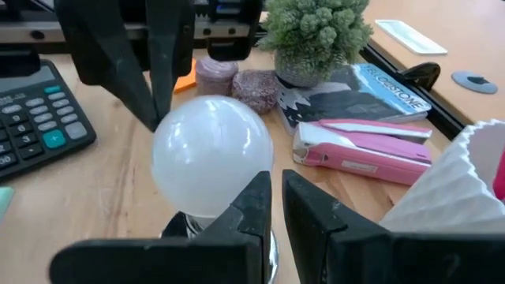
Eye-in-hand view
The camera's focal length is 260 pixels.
(1) in the image, relative to the bulb, is the blue book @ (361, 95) left or right?
Solution: Right
(2) Which direction, right or left, gets the little green plant over to the bulb?
Solution: Left
(3) In the photo, is the pink stapler further right or further left than the bulb?
Solution: Right
(4) Camera-relative depth: does the little green plant move closer or farther to get to the bulb?
Solution: Closer
